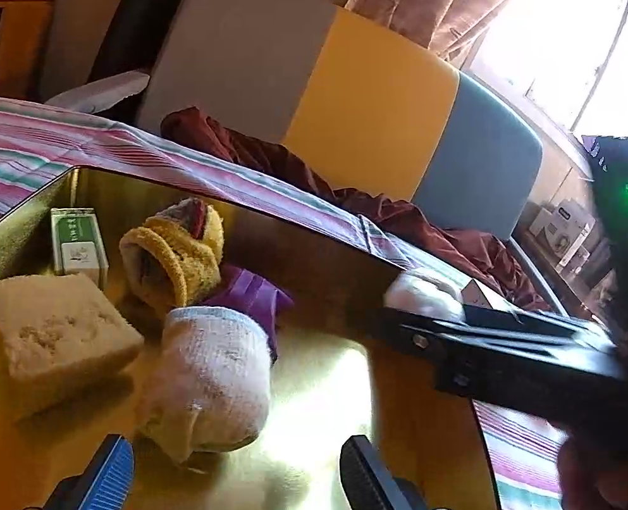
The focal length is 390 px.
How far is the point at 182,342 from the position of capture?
15.6 centimetres

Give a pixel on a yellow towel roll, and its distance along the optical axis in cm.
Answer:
(175, 257), 20.8 cm

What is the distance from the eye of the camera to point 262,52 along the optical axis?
0.880 m

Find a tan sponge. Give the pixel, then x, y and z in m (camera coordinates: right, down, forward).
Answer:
[54,347], at (-0.105, 0.034, 0.130)

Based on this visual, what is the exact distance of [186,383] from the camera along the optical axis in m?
0.136

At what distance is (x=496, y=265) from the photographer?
2.516 ft

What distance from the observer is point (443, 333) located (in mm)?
157

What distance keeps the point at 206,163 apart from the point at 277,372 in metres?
0.298

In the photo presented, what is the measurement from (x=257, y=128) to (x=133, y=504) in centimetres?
92.1

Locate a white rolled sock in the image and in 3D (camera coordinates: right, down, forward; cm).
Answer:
(209,381), at (-4.0, 4.8, 14.0)

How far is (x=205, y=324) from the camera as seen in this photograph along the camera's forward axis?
16.9 centimetres

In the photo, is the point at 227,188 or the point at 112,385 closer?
the point at 112,385

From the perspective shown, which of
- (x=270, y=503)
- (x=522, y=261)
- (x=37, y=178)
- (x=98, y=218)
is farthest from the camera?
(x=522, y=261)

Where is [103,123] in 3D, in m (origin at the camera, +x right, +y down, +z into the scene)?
(-0.254, -0.181, 0.427)

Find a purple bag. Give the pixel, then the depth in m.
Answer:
(250, 288), 0.228 m

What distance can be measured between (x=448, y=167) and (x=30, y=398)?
3.523 feet

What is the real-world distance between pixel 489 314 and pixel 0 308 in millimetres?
253

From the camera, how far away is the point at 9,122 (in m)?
0.361

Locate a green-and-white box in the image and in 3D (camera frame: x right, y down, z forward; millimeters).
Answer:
(80,242), at (-133, -12, 197)

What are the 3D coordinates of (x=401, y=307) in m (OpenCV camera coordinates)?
(0.042, 0.023, 0.182)

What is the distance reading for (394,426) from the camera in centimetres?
23.2
